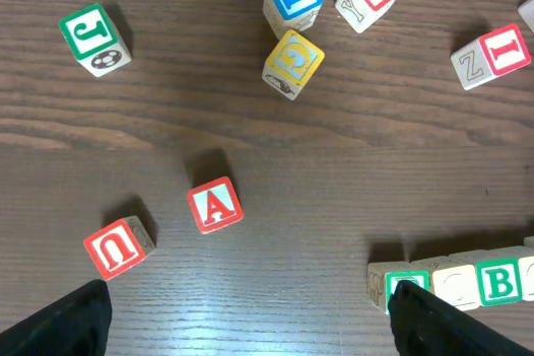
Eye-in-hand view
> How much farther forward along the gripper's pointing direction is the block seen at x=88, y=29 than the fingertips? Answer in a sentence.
Depth-wise, along the approach, the block seen at x=88, y=29 lies in front of the fingers by 16.6 centimeters.
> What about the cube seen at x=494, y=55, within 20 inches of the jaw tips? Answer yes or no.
Yes.
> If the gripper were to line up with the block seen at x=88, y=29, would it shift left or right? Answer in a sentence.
Relative to the gripper, the block seen at x=88, y=29 is on the left.
